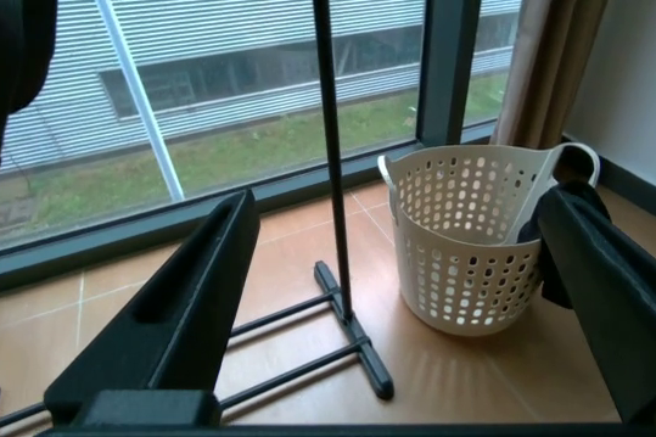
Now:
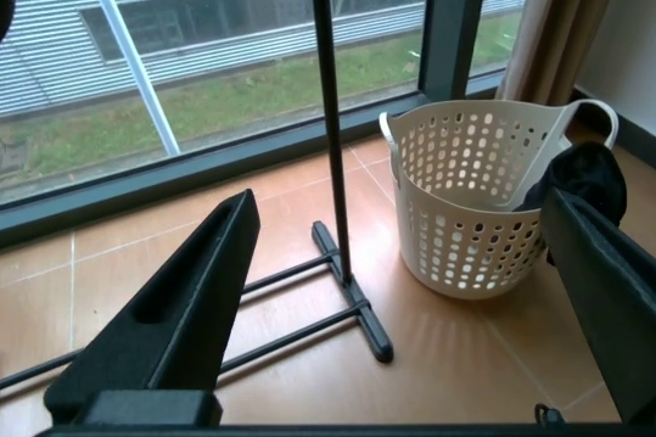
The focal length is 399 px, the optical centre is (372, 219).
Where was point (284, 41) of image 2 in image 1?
[290, 99]
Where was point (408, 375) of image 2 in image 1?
[408, 412]
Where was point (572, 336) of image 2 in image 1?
[573, 372]
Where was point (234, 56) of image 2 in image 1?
[242, 112]
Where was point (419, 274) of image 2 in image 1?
[418, 311]
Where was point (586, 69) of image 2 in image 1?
[572, 118]
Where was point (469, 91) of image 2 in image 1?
[463, 140]
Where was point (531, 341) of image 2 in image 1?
[531, 377]
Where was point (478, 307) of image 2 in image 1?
[479, 344]
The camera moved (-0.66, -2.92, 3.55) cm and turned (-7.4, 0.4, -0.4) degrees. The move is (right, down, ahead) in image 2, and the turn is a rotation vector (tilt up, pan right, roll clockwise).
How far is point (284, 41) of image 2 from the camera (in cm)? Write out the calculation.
Same point in image 1: (290, 99)
Lens distortion: small
With the camera's turn undone = (290, 99) rotated by (7.4, -0.4, 0.4) degrees = (284, 39)
Disparity in y = 39 − 41 = -2 px, too small to triangulate
Depth ≈ 101.1 cm
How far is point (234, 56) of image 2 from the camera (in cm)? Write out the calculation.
Same point in image 1: (242, 112)
Lens distortion: small
With the camera's turn undone = (242, 112) rotated by (7.4, -0.4, 0.4) degrees = (234, 53)
Disparity in y = 53 − 56 = -3 px, too small to triangulate
Depth ≈ 97.6 cm
